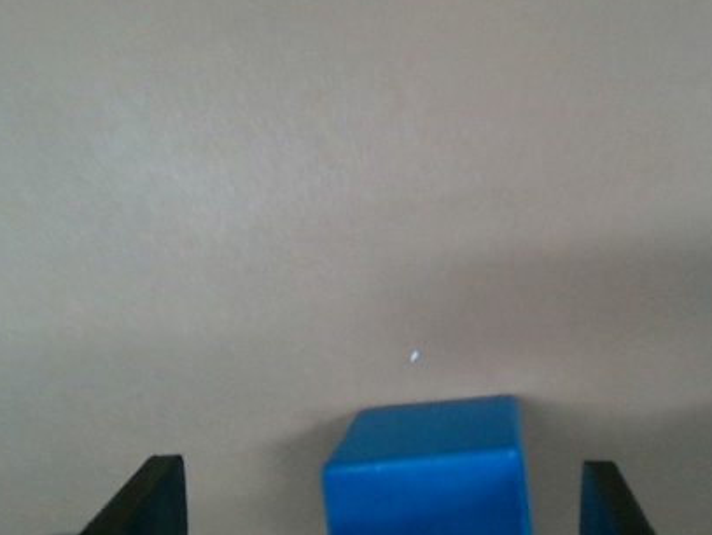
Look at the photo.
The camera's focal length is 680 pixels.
Less than 0.12m from the camera: is that where the point at (x=670, y=235) is?
No

Point to the blue cube, then give the depth in meters.
(x=434, y=527), 0.166m

